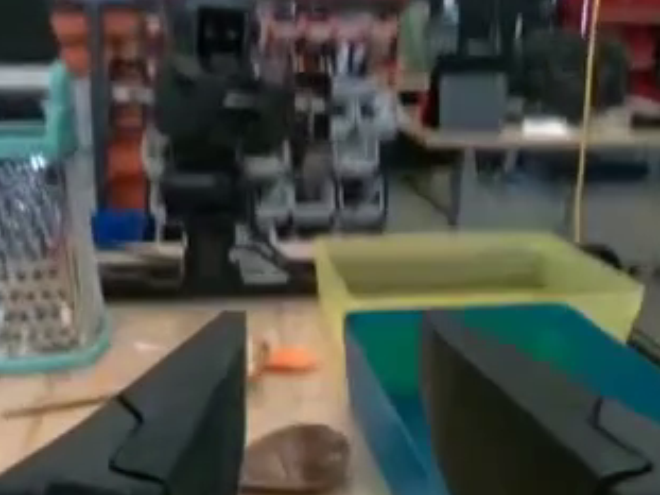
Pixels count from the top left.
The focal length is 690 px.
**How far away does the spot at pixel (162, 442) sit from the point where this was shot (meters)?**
about 0.065m

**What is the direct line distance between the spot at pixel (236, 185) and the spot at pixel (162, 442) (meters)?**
about 0.618m

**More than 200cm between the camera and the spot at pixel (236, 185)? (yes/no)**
no

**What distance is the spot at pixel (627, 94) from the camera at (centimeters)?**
about 314.7cm

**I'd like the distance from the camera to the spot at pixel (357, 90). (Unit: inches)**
about 90.9in

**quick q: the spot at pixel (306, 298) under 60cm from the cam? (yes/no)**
no

